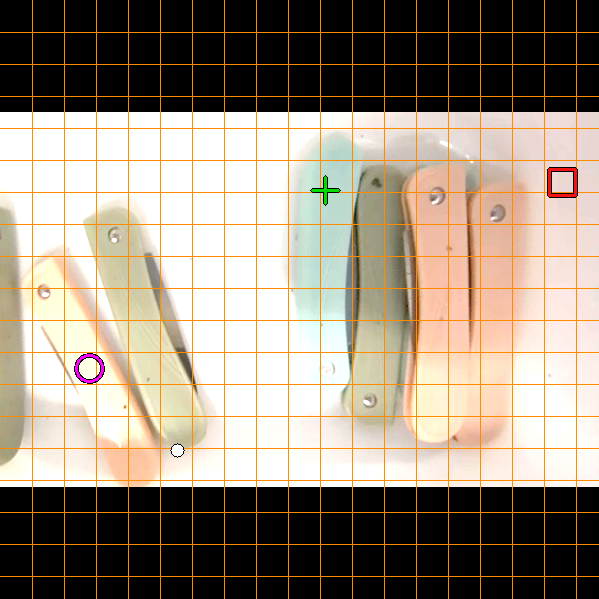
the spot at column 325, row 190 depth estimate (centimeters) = 17.1
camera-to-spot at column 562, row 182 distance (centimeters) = 16.7
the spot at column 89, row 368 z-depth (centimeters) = 15.2
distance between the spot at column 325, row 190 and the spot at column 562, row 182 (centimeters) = 7.9
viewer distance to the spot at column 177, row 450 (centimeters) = 17.0
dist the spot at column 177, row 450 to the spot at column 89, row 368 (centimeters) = 5.3
